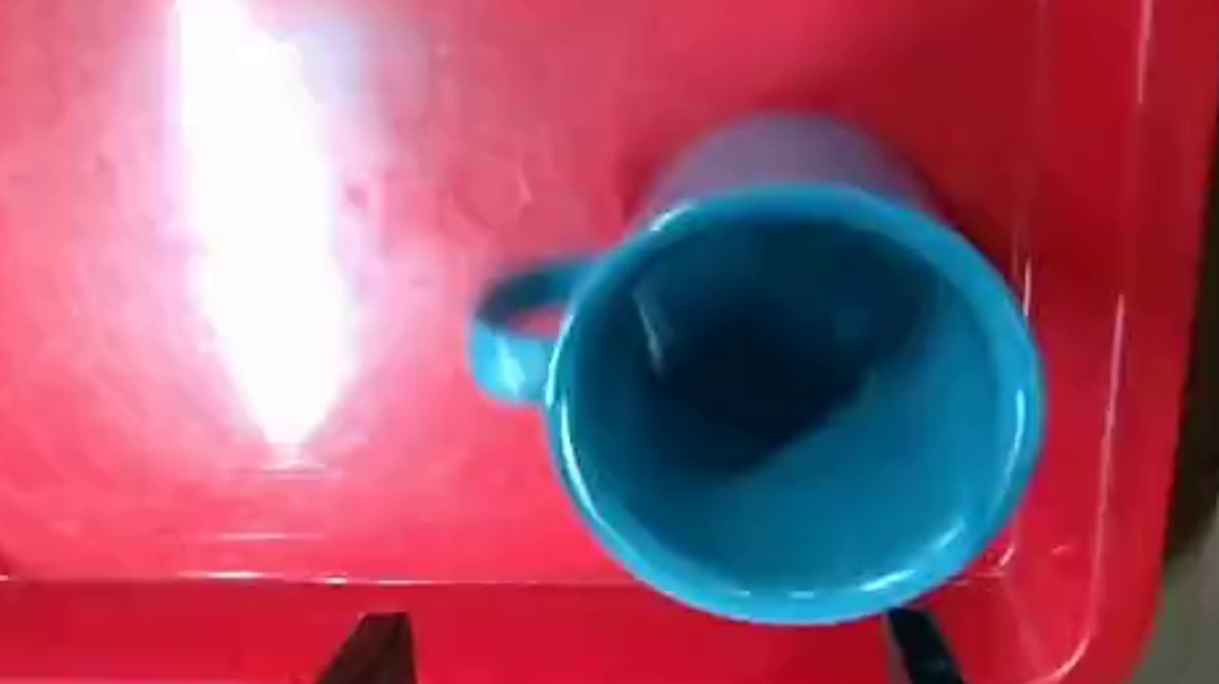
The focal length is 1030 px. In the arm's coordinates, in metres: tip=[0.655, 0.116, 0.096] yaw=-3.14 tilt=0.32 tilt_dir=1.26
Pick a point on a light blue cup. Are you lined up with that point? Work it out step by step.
Light blue cup: at (788, 385)
Where the gripper would land: (689, 475)
Error right in the image ≈ 0.017 m
Error up in the image ≈ -0.001 m
Image right, in the arm's axes = (cos(yaw), sin(yaw)) = (cos(-3.14), sin(-3.14)) = (-1.000, -0.002)
Image up, in the arm's axes = (-sin(yaw), cos(yaw)) = (0.002, -1.000)
Move = error right · image right + error up · image up = 0.017 · (-1.000, -0.002) + (-0.001) · (0.002, -1.000) = (-0.017, 0.001) m
New position = tip + move = (0.655, 0.116) + (-0.017, 0.001) = (0.638, 0.117) m
Length of the move = √((-0.017)² + 0.001²) = 0.017 m
Lined up (within 0.02 m)? 0.017 < 0.02, so yes
